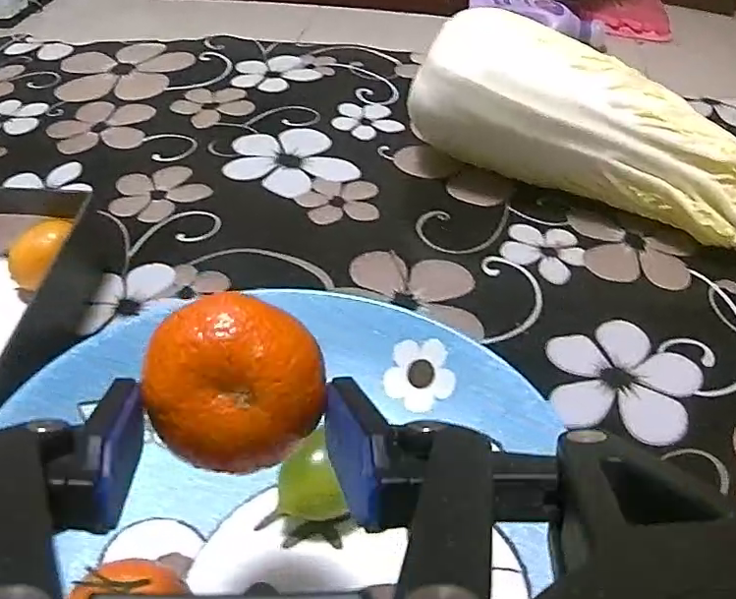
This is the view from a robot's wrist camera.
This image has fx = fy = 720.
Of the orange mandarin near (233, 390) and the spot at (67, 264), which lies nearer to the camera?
The orange mandarin near (233, 390).
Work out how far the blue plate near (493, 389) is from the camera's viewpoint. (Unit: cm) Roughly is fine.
26cm.
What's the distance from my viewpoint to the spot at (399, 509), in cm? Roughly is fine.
10cm.
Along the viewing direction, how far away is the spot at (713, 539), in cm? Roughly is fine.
7cm.
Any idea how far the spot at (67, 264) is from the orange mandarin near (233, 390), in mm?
184mm.
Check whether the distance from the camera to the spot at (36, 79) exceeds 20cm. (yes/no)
Yes.
